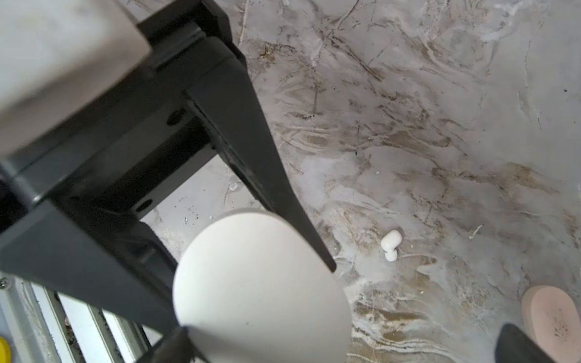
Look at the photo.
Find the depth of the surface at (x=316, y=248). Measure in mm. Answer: 120 mm
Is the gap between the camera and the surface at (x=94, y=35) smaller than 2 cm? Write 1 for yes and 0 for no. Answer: 0
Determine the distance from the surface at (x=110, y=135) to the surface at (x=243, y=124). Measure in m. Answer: 0.037 m
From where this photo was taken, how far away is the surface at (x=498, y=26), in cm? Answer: 34.2 cm
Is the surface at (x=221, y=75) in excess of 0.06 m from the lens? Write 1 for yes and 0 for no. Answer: 1
